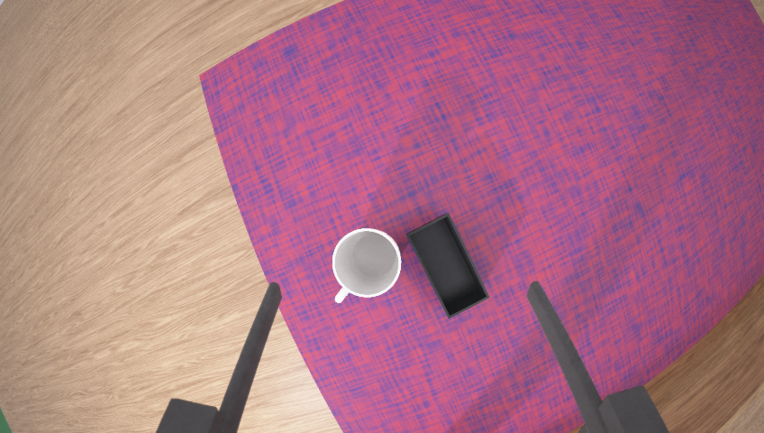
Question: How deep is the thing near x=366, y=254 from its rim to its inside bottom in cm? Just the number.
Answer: 9.7

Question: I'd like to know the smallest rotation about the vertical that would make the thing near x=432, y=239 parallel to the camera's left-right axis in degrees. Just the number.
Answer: 63

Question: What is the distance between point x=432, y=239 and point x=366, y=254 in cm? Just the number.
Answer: 9.6

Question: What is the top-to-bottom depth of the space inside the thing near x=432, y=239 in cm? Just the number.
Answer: 5.3

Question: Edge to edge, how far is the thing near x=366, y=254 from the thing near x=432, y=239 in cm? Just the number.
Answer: 1.6

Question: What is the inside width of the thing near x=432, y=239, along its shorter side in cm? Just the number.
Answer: 5.4

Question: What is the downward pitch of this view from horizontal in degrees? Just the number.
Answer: 86

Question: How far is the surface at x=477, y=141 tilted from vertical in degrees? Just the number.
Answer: 90

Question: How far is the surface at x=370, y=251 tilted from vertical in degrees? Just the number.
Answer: 90

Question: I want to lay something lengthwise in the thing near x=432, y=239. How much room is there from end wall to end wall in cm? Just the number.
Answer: 11.5

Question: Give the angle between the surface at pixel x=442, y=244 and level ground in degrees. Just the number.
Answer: 0

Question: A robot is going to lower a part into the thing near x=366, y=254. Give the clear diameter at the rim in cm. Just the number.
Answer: 7.3

